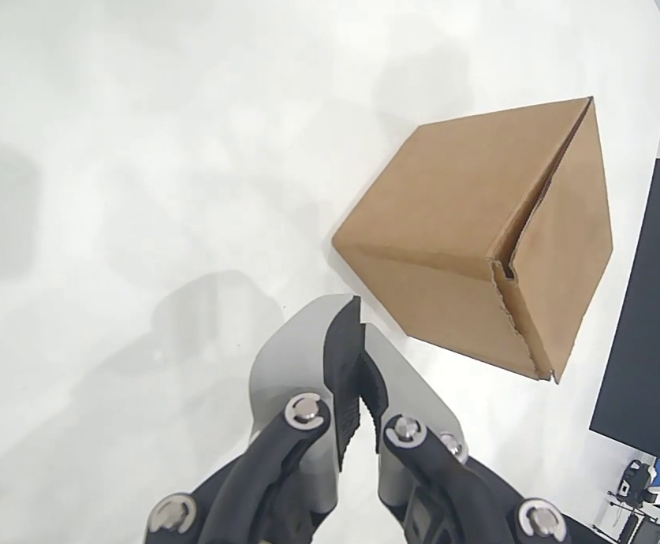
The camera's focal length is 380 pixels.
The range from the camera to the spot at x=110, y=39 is 5 inches.
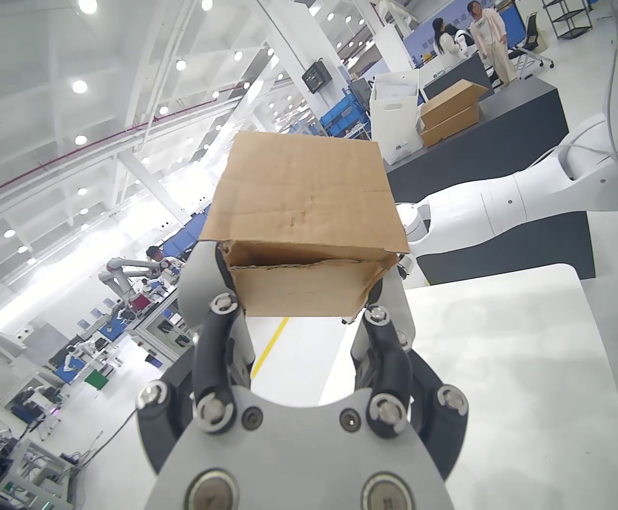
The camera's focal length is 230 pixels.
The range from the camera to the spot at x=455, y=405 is 3 inches.
